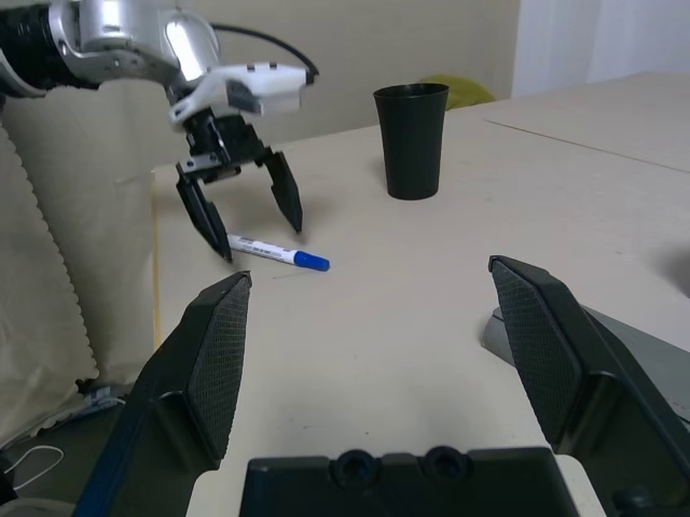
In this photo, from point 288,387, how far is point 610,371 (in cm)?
22.7

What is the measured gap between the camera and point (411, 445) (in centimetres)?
23.3

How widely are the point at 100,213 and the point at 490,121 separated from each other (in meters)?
0.91

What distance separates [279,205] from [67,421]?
108.5 centimetres

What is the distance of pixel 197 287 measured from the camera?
394 millimetres

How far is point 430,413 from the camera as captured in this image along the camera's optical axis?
250mm

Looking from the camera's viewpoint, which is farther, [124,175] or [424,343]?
[124,175]

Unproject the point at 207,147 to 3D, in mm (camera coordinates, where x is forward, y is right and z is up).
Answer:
(357, -111, 94)

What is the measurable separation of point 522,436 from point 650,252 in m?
0.26

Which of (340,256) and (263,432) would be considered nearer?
(263,432)

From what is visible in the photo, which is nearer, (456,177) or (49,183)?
(456,177)

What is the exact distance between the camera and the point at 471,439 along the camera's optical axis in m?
0.23

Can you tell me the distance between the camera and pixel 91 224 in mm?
1026

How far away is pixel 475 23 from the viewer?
116.5cm

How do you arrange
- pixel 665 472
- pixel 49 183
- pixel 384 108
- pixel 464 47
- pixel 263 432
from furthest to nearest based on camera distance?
pixel 464 47 → pixel 49 183 → pixel 384 108 → pixel 263 432 → pixel 665 472

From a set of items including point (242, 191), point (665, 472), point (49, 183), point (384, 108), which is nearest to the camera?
point (665, 472)

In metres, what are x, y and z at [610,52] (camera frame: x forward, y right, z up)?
(1.192, 0.770, 0.585)

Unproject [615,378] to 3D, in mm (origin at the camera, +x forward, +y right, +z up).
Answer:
(74, 49, -21)

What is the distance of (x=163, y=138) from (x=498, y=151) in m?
0.77

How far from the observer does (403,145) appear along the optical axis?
48.6 centimetres

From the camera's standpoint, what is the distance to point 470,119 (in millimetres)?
835

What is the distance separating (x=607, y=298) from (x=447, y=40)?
1049mm

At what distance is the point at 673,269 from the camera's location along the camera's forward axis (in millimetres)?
355
